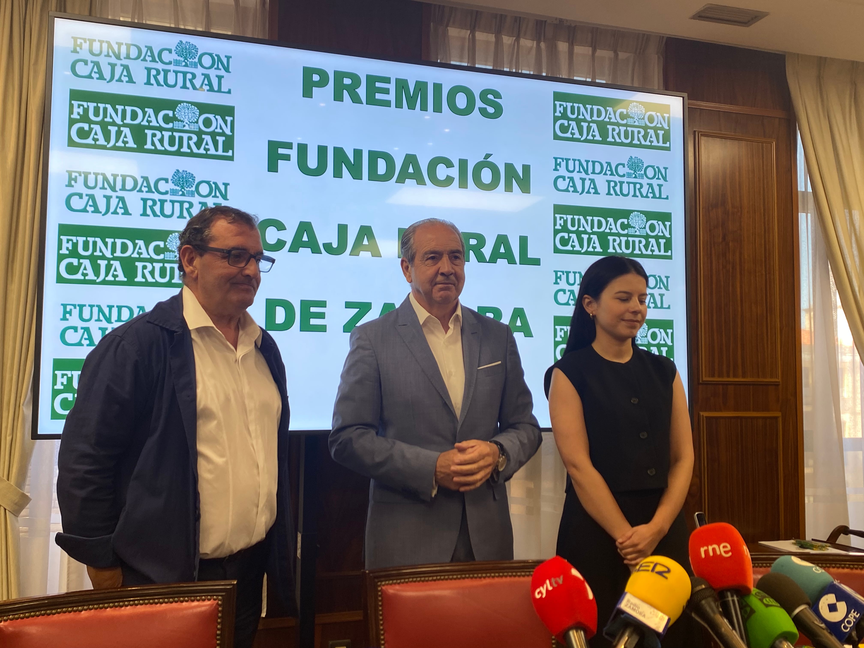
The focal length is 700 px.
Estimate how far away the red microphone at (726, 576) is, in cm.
102.0
